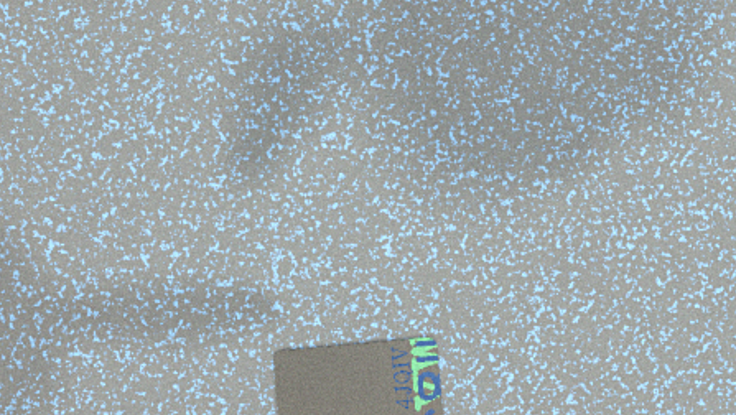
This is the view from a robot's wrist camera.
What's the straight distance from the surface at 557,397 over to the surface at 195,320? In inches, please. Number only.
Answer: 4.8
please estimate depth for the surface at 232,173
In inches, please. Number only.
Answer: 9.3
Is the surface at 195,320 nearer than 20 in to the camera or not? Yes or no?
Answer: yes
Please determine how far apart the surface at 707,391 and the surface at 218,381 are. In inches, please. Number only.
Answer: 6.4
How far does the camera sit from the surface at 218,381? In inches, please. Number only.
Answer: 9.3
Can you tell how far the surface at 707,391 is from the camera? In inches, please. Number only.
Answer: 10.0
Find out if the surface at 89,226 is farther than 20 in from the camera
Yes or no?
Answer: no
